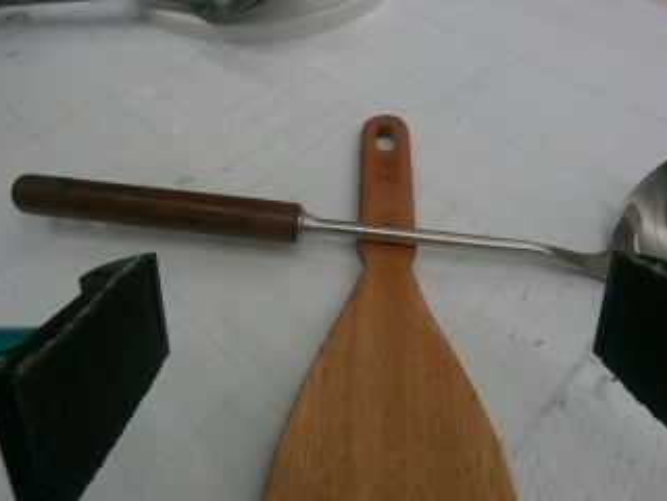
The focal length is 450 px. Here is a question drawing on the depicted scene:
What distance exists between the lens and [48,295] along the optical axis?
187mm

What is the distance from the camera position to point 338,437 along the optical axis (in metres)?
0.145

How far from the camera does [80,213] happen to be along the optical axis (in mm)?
194

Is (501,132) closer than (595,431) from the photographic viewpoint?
No

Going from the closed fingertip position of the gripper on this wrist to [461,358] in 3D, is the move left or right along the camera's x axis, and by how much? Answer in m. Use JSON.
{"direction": "right", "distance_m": 0.039}

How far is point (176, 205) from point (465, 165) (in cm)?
14.0

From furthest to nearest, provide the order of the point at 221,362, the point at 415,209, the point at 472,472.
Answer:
the point at 415,209 → the point at 221,362 → the point at 472,472

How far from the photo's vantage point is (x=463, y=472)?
0.138m

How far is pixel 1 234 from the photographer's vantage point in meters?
0.207

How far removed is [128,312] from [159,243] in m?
0.132

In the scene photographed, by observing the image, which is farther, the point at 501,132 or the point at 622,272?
the point at 501,132

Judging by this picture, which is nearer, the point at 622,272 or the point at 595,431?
the point at 622,272

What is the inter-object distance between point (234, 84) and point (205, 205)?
4.78 inches

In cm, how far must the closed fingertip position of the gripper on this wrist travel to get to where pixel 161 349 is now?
5.0

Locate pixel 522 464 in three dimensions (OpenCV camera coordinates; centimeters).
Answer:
(6.1, 6.9, 14.5)

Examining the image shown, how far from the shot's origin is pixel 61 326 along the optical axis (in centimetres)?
6.3

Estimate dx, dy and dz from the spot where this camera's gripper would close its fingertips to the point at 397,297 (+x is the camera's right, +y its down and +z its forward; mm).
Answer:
(16, 12, 62)

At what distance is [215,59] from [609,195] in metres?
0.242

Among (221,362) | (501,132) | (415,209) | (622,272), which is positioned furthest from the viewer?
(501,132)

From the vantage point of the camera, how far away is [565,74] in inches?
10.81

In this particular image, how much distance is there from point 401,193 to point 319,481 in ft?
0.405

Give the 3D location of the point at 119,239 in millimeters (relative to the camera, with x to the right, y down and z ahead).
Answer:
(-97, -5, 204)

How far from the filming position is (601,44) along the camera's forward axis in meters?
0.293

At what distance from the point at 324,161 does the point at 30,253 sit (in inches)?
5.60

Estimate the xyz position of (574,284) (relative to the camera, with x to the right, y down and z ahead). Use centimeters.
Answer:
(9.8, 1.4, 18.5)

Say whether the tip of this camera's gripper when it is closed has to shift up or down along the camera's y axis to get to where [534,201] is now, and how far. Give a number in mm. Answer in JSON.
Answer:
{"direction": "up", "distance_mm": 29}

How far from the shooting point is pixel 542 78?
27.2cm
